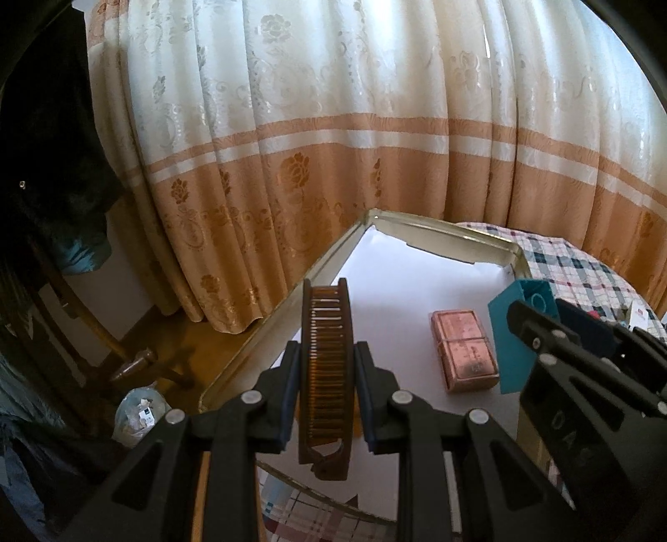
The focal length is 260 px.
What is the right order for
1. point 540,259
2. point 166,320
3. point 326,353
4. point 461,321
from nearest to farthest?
point 326,353 < point 461,321 < point 540,259 < point 166,320

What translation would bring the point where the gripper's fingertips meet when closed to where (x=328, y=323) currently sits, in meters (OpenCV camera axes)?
(0.001, -0.017, -0.012)

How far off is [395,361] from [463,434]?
12.4 centimetres

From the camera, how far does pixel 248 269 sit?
70.8 cm

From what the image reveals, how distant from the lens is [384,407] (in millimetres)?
74

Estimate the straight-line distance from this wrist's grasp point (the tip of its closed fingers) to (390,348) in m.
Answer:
0.083

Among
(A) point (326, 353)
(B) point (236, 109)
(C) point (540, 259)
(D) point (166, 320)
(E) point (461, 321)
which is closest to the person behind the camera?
(A) point (326, 353)

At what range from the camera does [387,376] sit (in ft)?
0.292

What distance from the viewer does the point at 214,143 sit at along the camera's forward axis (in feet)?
1.630

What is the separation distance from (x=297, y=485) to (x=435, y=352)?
0.145 meters

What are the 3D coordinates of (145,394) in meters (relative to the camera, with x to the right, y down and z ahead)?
(-0.553, 0.334, 0.582)

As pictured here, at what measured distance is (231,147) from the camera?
505mm

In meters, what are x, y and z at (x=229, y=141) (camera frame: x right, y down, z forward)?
(-0.226, -0.335, 0.496)

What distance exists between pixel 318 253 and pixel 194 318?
0.705 m

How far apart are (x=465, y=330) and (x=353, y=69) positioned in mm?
420

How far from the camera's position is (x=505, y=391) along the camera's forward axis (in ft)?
0.376

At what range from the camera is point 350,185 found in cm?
47.6

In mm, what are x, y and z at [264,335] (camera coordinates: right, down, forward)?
(-42, 34, 166)

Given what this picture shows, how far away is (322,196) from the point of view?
58.2cm

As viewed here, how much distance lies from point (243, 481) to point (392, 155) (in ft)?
1.765

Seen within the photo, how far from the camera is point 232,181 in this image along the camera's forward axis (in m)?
0.553

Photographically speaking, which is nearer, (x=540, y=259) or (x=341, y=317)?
(x=341, y=317)

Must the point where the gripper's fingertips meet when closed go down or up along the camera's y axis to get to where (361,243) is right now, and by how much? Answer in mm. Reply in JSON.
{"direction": "up", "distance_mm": 85}

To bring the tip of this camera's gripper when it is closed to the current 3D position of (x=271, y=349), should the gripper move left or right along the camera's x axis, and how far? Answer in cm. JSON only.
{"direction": "left", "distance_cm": 4.0}

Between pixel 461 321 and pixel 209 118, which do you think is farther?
pixel 209 118

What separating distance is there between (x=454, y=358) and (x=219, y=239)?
2.490 feet

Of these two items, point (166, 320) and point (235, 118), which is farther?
point (166, 320)
